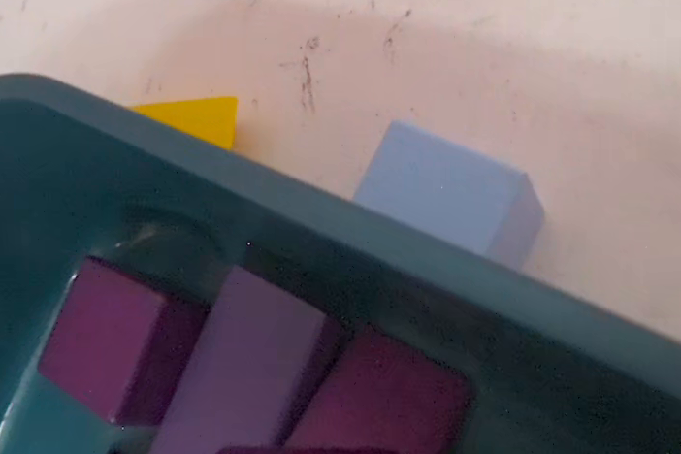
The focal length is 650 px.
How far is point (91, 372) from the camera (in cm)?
16.0
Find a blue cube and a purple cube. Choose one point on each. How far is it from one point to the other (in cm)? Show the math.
Blue cube: at (433, 182), depth ≈ 13.6 cm
Purple cube: at (387, 401), depth ≈ 14.2 cm
Gap in the image plane ≈ 4.5 cm
Depth gap = 14.2 - 13.6 = 0.6 cm
Straight-line distance = √(gap in the image plane² + depth gap²) = √(4.5² + 0.6²) = 4.5 cm
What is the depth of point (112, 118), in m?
0.127
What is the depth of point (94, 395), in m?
0.158
